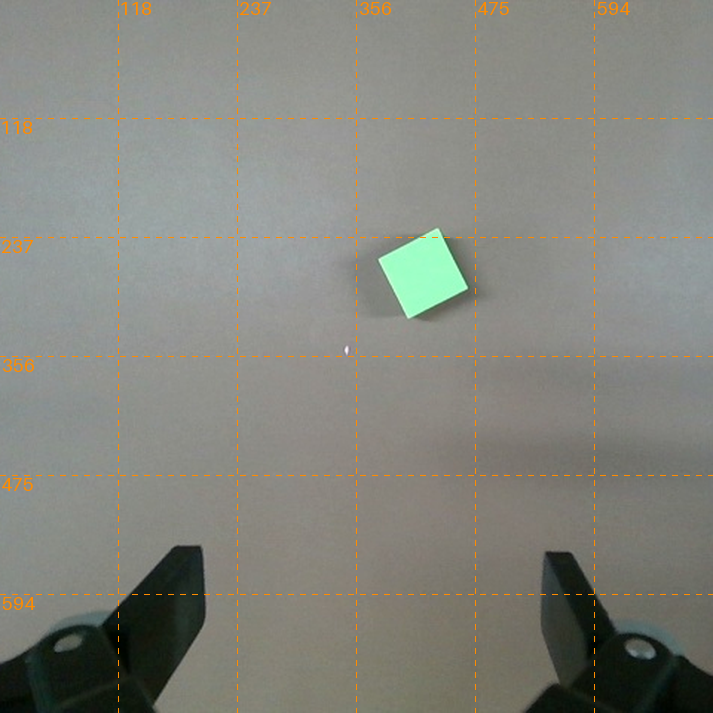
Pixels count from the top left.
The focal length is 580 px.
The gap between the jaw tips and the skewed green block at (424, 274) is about thirty-eight centimetres.
